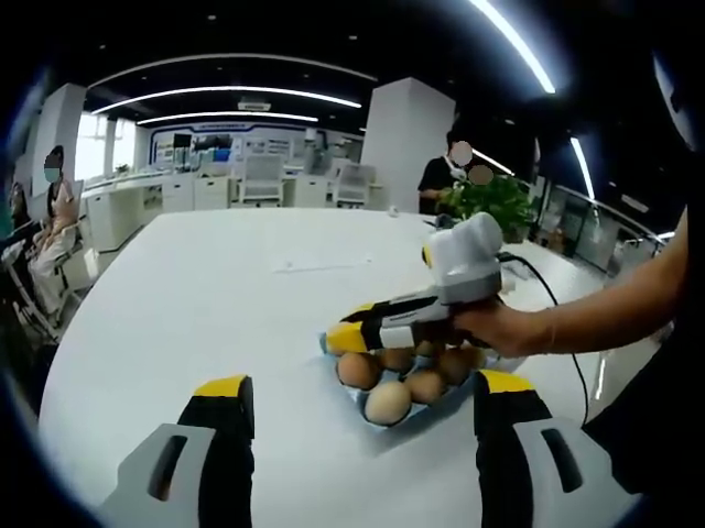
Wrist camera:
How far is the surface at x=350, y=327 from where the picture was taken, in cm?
Maybe 23.3 centimetres.

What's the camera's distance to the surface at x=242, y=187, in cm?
209.2 centimetres, roughly.

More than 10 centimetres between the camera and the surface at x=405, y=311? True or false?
True.

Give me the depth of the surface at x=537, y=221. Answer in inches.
The camera is 64.5 inches from the surface at x=537, y=221.

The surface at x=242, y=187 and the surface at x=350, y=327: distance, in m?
It's about 2.379 metres.

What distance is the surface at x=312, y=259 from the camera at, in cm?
Close to 54.3 centimetres.

